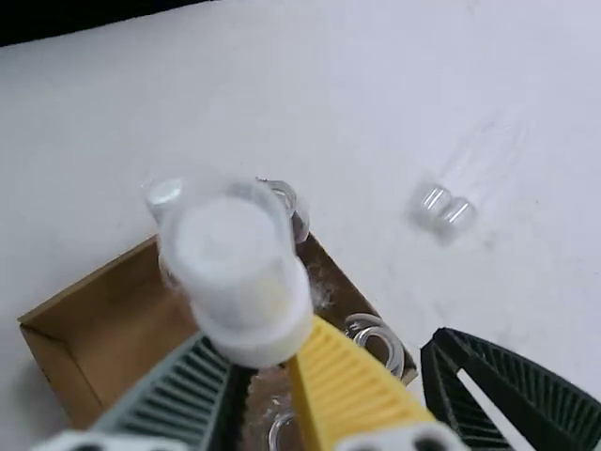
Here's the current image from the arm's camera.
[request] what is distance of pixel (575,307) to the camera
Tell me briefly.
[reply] The depth is 33.9 cm.
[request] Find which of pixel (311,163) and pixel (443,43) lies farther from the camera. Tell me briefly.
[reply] Pixel (443,43) is farther.
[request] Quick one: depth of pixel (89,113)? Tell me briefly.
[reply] Roughly 35.9 cm.
